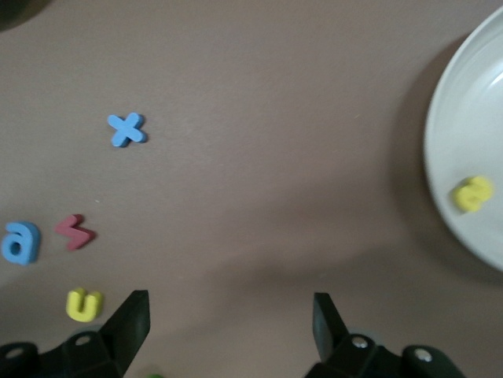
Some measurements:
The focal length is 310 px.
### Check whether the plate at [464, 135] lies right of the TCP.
Yes.

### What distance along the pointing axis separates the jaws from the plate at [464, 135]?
6.3 centimeters.

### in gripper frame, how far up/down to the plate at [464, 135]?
9.2 centimeters up.

